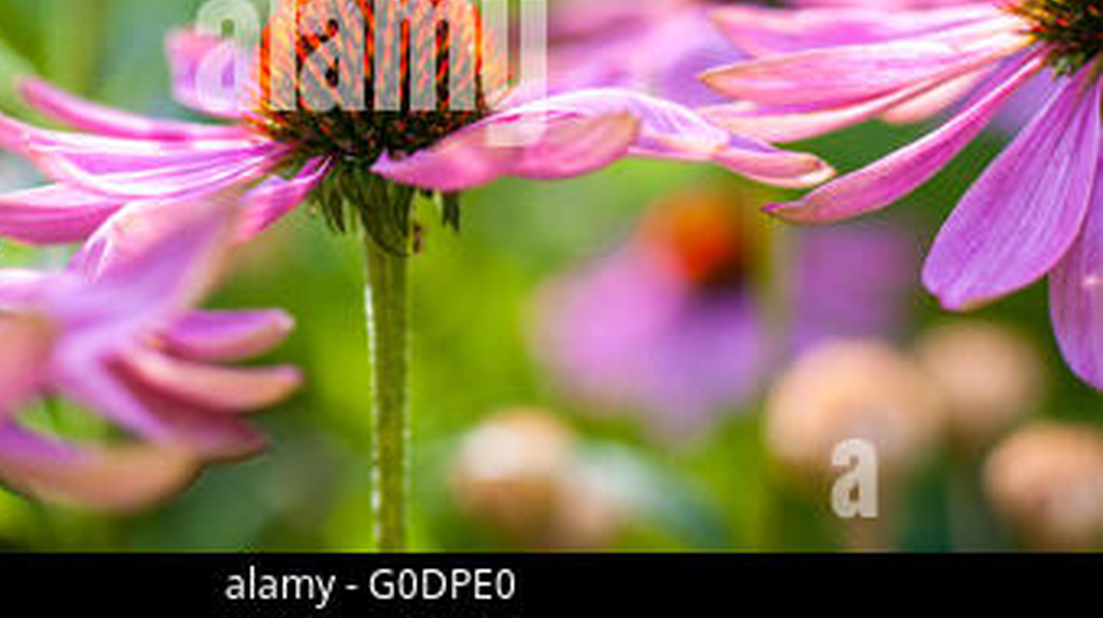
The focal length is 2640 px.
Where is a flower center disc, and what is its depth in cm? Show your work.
Pixel: (372, 60)
Endpoints: (258, 82), (486, 34)
Apparent size = sqrt((486 - 258)**2 + (82 - 34)**2) = 233 px
Actual size ~ 2.9 cm
Depth = focal length * actual size / apparent size = 2640 * 2.9 / 233 = 32.9 cm
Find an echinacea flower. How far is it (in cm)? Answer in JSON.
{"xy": [340, 121], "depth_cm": 31.9}
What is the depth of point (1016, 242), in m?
0.301
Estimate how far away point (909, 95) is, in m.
0.327
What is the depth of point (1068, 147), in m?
0.314
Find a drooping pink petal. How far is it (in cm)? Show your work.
Pixel: (870, 66)
Endpoints: (710, 86), (1029, 37)
Apparent size = sqrt((1029 - 710)**2 + (86 - 37)**2) = 323 px
Actual size ~ 3.9 cm
Depth = focal length * actual size / apparent size = 2640 * 3.9 / 323 = 31.9 cm
